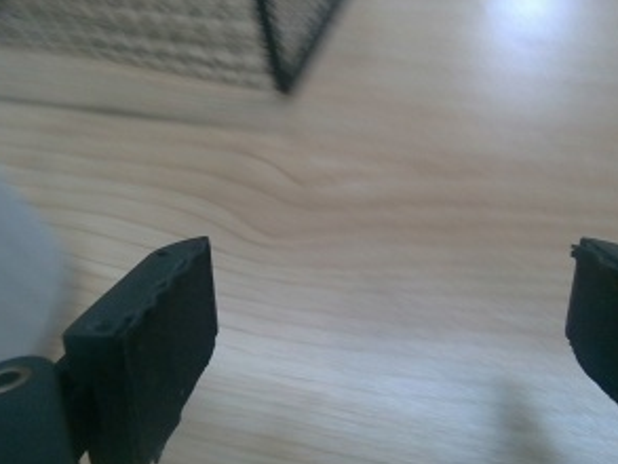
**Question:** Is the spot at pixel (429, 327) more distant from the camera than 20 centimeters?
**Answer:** No

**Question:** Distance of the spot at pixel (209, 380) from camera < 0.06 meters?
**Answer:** No

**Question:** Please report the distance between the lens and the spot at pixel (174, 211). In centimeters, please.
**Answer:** 17.6 centimeters

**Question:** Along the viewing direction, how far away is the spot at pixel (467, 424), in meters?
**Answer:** 0.117 meters

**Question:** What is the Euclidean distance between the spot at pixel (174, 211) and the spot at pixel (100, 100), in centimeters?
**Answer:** 8.8 centimeters

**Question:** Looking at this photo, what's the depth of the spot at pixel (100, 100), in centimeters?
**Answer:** 22.6 centimeters

